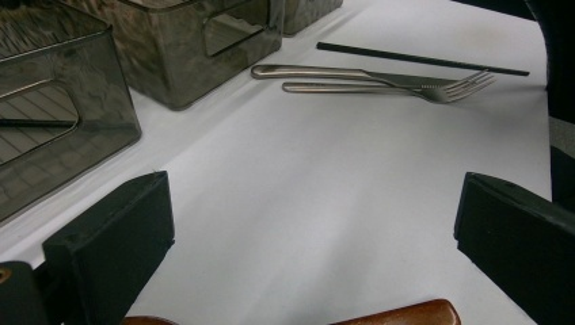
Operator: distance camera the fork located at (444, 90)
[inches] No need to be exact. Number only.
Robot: 11
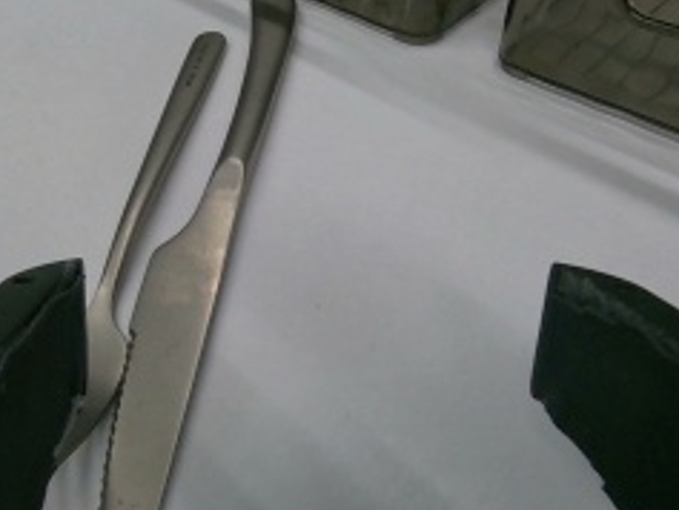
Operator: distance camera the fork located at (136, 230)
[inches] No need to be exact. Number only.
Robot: 7
